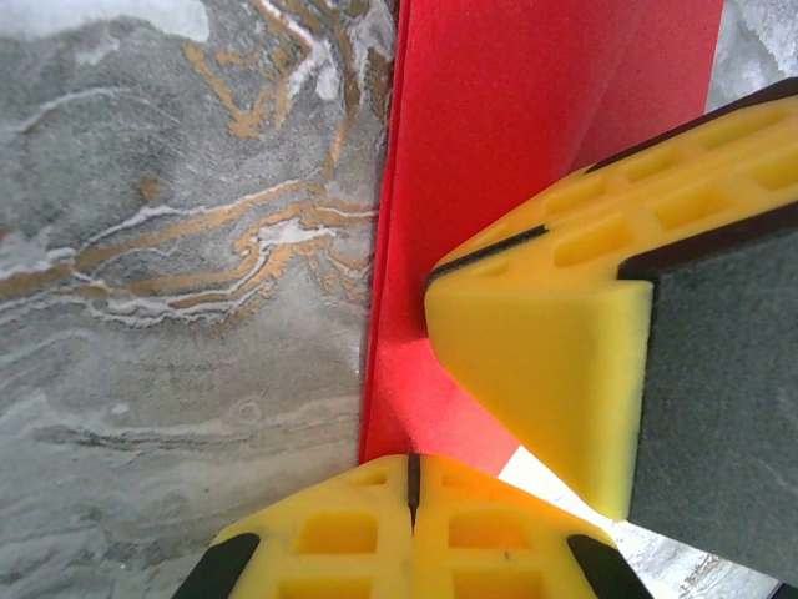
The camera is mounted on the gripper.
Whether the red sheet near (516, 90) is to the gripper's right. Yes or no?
yes
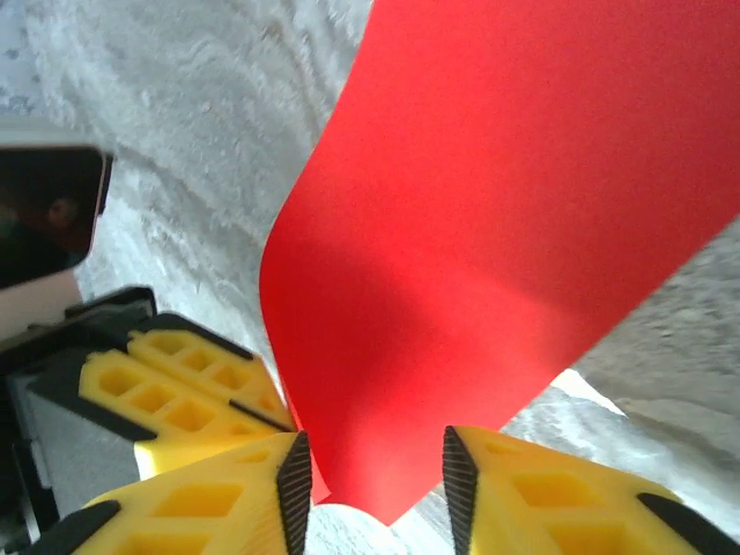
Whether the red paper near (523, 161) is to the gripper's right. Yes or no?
yes
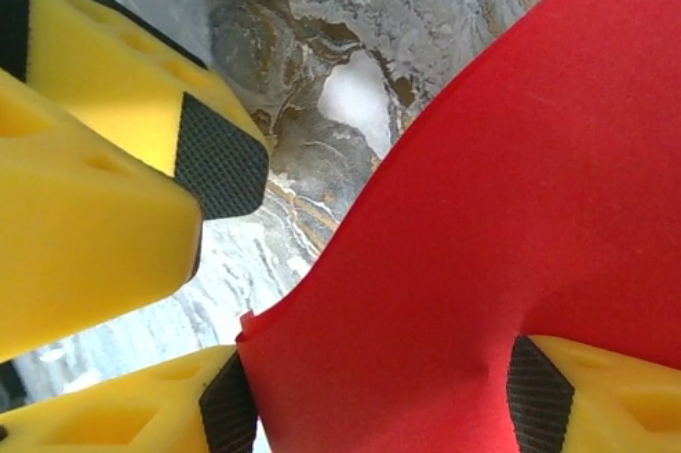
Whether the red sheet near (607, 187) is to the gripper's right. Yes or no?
yes
